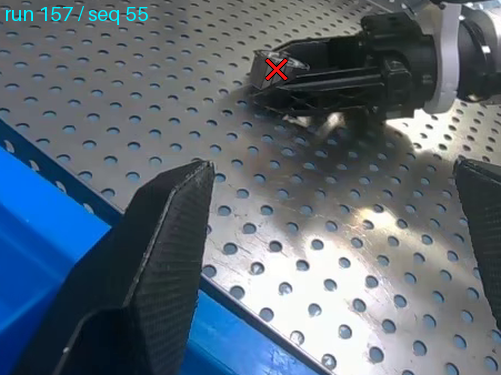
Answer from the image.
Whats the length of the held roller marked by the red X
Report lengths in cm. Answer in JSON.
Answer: {"value_cm": 3.8}
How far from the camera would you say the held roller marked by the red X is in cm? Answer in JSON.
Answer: {"value_cm": 26.3}
